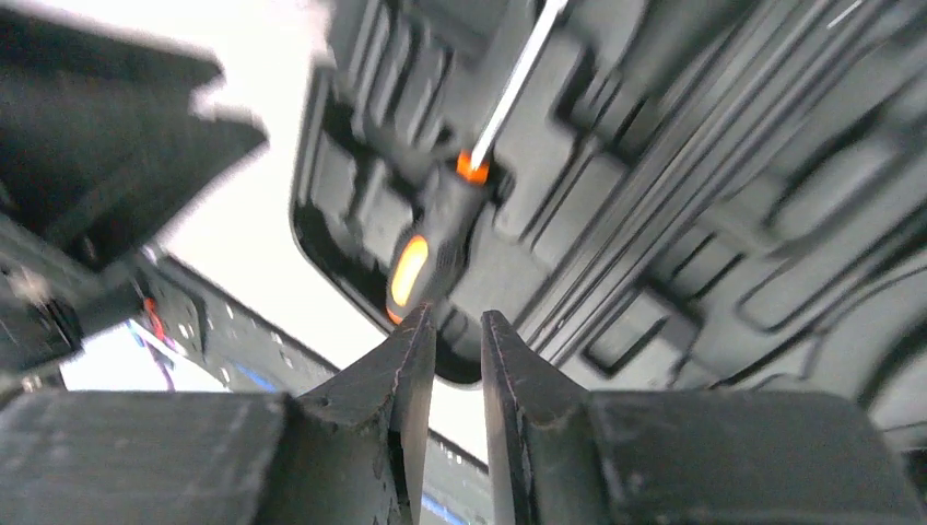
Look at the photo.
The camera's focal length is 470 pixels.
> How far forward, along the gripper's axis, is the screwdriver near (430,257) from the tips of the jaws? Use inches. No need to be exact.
2 in.
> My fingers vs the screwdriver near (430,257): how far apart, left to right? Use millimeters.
14 mm to the left.
